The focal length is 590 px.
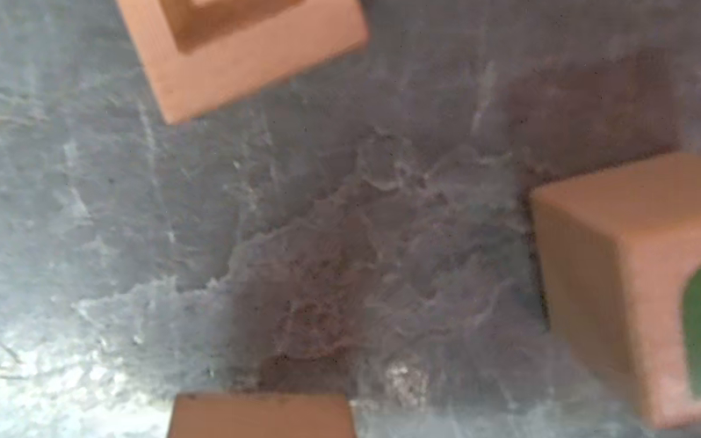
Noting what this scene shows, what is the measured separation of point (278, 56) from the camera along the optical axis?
0.077 m

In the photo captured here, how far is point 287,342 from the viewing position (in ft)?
0.394

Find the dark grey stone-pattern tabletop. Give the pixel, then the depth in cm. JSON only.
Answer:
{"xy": [9, 232], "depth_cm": 10.5}

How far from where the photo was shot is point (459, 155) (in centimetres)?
11.6

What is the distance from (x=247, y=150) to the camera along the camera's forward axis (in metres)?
0.109

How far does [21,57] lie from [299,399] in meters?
0.075

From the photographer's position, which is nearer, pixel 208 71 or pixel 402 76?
pixel 208 71

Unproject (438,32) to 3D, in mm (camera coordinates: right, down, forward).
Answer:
(15, -32, 109)

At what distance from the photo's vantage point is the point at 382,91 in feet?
0.362

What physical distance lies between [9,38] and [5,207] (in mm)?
30

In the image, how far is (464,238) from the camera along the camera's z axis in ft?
0.395

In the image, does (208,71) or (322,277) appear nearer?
(208,71)

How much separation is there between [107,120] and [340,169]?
0.146 ft

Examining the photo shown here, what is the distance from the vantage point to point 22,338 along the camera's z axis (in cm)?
11.1

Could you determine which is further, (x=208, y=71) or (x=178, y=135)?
(x=178, y=135)

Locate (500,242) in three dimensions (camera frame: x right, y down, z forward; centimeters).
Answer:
(2.8, 0.3, 12.2)

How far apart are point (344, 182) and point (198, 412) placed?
0.046 m

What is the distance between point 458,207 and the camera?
0.389 ft
